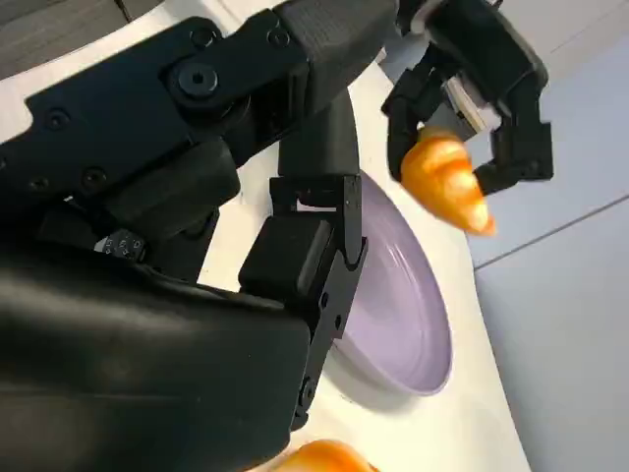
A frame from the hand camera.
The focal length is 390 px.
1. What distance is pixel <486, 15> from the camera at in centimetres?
~20.9cm
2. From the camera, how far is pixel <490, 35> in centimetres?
~20.8cm
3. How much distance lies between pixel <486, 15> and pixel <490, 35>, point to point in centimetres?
~1.2cm
